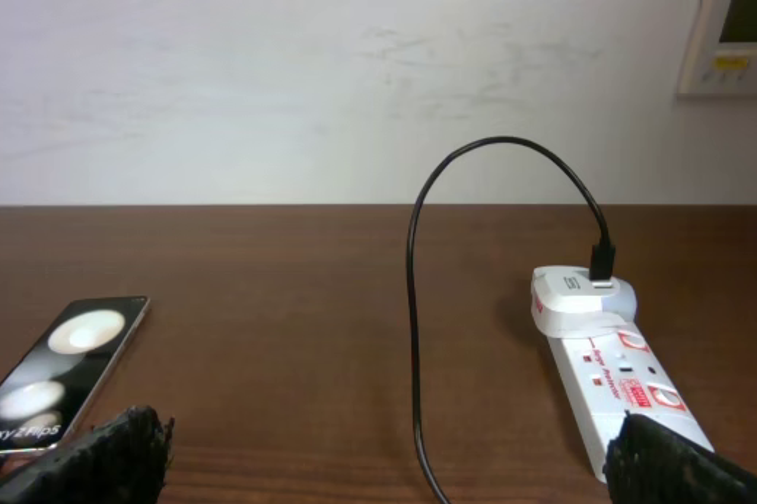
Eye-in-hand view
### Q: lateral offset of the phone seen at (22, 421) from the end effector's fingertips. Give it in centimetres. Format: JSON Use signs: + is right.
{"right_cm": -24.9}

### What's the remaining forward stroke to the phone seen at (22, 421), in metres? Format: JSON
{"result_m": 0.167}

